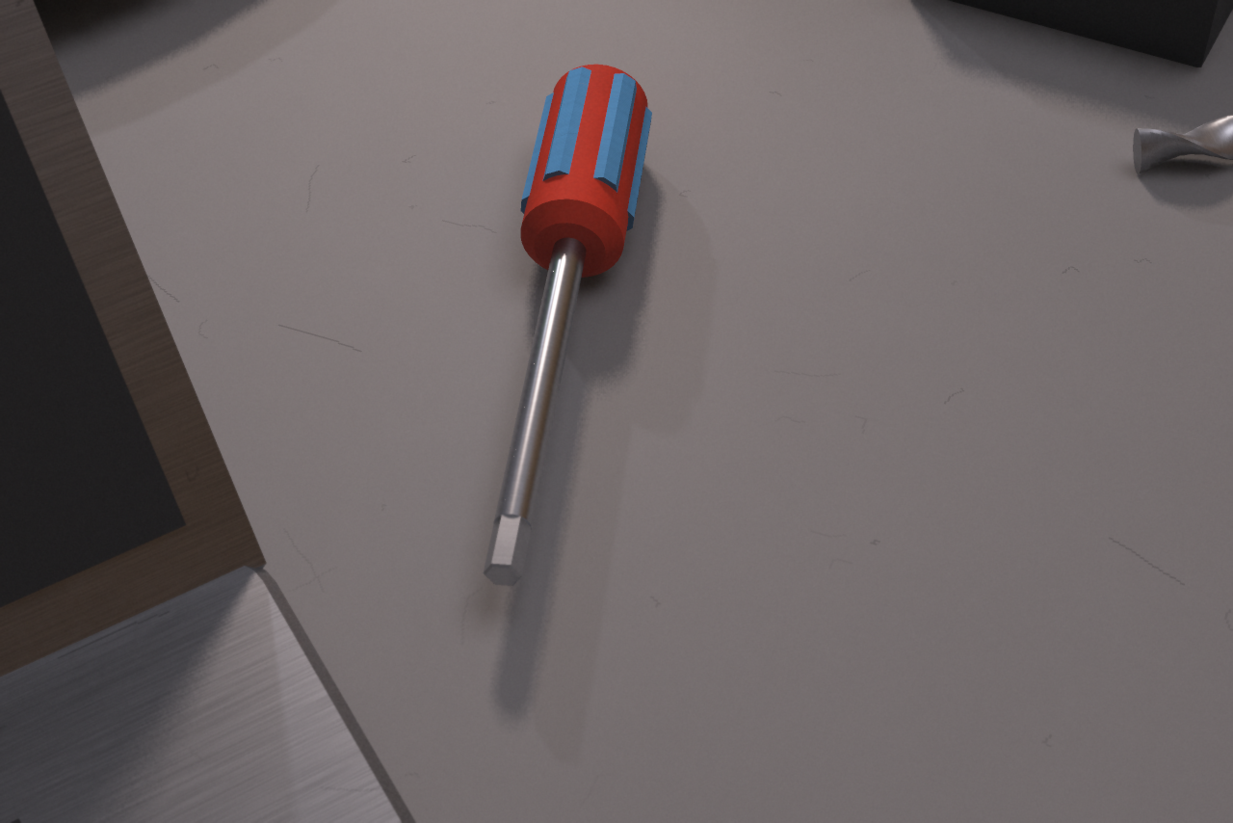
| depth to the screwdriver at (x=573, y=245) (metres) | 0.322 |
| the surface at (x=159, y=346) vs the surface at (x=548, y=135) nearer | surface at (x=159, y=346) |
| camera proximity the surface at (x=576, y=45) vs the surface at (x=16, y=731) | surface at (x=16, y=731) |
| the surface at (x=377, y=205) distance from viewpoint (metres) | 0.352 |
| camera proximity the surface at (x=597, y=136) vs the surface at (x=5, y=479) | surface at (x=5, y=479) |
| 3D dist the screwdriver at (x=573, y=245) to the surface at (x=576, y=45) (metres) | 0.080 |
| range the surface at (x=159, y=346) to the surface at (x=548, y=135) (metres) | 0.100 |
